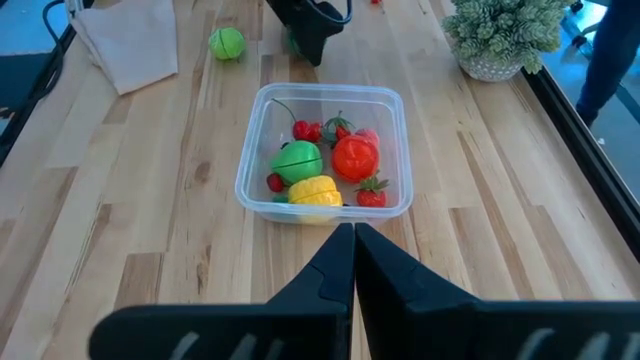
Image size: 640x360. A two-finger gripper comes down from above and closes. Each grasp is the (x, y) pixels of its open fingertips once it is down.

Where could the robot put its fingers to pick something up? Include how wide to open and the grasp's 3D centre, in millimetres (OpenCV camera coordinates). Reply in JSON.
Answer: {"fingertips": [[205, 58], [254, 49]], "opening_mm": 77, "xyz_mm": [-146, -199, 507]}

